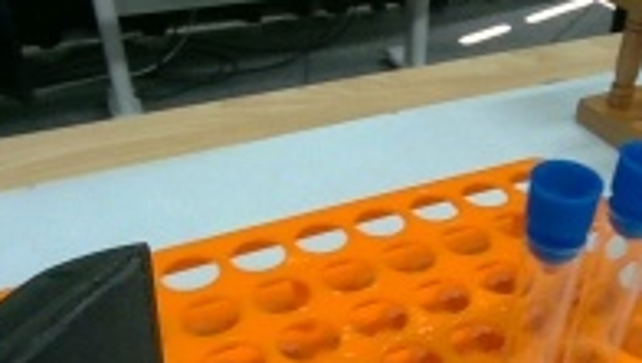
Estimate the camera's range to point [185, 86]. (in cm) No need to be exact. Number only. 194
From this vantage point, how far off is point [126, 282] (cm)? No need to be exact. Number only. 8
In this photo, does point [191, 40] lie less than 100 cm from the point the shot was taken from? No.
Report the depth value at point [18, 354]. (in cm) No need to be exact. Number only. 7
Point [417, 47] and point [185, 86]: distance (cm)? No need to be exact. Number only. 61
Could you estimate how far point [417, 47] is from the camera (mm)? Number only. 1932
